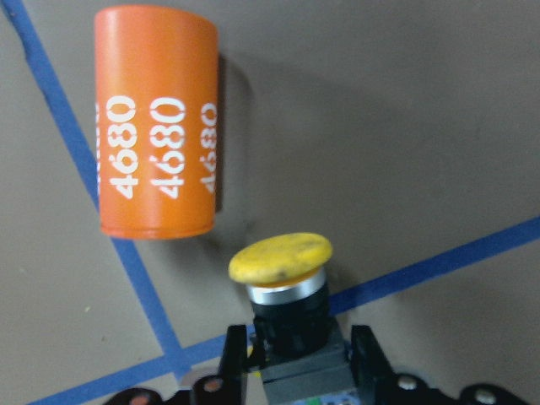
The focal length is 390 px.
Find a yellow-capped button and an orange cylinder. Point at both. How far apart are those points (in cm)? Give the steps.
Yellow-capped button: pixel (283, 259), depth ≈ 14.6 cm
Orange cylinder: pixel (156, 52), depth ≈ 15.0 cm
Difference across the image ≈ 9.3 cm
Depth difference = 15.0 - 14.6 = 0.4 cm
Straight-line distance = sqrt(difference across the image^2 + depth difference^2) = sqrt(9.3^2 + 0.4^2) = 9.3 cm
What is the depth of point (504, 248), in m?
0.187
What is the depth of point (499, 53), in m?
0.178
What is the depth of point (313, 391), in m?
0.145
